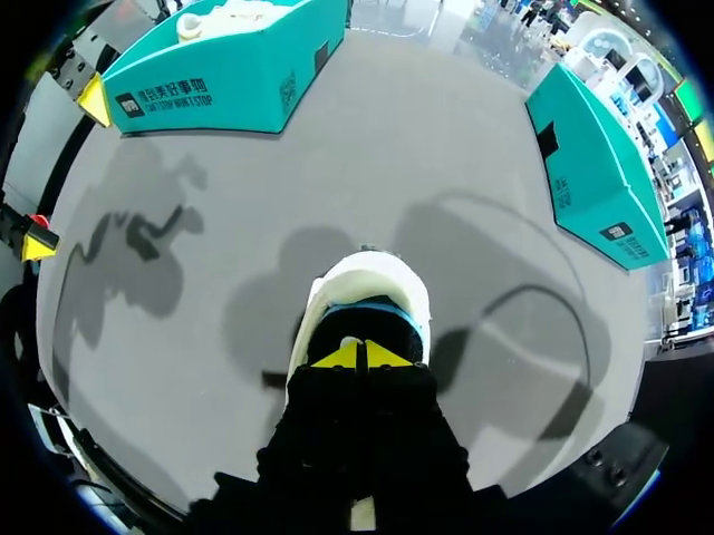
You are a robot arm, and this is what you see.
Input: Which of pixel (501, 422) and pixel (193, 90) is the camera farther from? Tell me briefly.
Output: Pixel (501, 422), it's more distant.
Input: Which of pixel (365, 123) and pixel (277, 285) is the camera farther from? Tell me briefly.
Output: Pixel (365, 123), it's more distant.
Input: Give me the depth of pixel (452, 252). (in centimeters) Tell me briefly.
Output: 23.1 cm, roughly.
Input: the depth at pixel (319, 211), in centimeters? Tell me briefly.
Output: That's 22.6 cm.
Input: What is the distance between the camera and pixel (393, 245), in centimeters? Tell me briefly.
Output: Its depth is about 22.5 cm.
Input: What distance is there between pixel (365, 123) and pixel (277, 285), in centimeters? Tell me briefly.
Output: Close to 21.5 cm.
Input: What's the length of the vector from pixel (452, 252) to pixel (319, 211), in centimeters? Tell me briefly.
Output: 14.0 cm or so.
